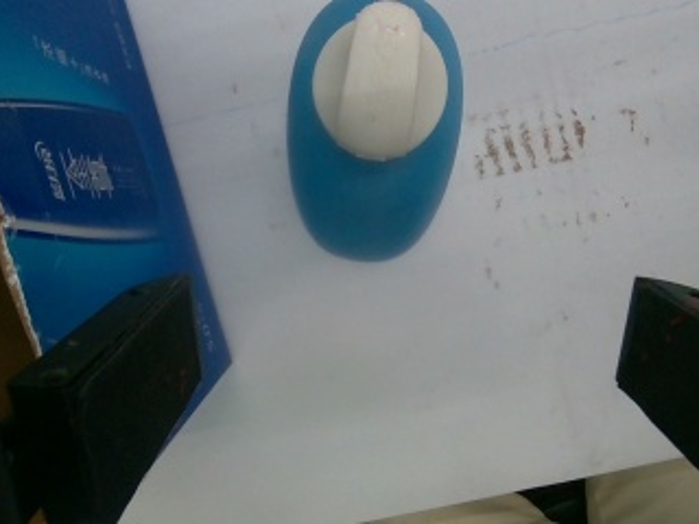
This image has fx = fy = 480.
line length the box wall seen at [73, 177] to the bottle seen at [374, 143] (cm): 14
dist point [654, 36] to point [79, 378] (cm): 35
point [433, 415] range from camera (cm): 32
the box wall seen at [73, 177] depth (from camera) (cm): 19
which farther the bottle seen at [374, 143] or point [654, 36]: point [654, 36]
